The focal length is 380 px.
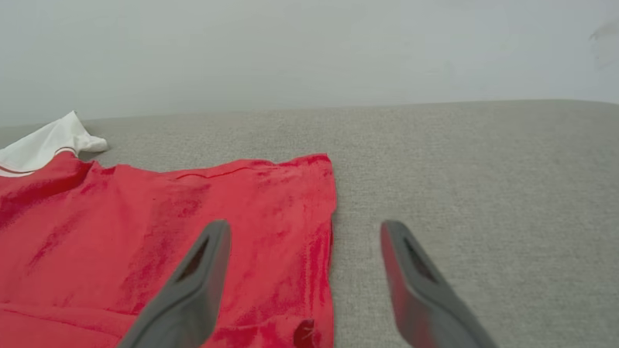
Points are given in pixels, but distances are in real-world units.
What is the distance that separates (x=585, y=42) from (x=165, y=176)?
58.9 cm

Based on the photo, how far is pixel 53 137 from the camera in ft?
1.30

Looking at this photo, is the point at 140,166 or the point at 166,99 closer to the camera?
the point at 140,166

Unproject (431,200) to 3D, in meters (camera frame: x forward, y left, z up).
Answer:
(0.280, -0.090, -0.020)

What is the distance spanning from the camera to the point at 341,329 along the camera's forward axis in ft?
0.65

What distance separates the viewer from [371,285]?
22.0cm

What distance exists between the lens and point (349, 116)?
41.6 cm

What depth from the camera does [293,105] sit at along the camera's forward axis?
627 mm

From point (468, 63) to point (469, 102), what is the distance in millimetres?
174

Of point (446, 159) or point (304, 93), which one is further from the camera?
point (304, 93)

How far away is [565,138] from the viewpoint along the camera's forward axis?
13.72 inches

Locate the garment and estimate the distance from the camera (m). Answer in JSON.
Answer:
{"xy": [37, 245], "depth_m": 0.261}

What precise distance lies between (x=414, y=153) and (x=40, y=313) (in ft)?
0.98

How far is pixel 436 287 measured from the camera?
0.08 meters

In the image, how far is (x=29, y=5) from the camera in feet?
1.86

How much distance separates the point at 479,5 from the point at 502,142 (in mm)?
279

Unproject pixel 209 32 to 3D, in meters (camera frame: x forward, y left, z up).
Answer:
(0.574, 0.148, 0.208)

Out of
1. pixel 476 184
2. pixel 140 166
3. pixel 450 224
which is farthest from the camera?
pixel 140 166
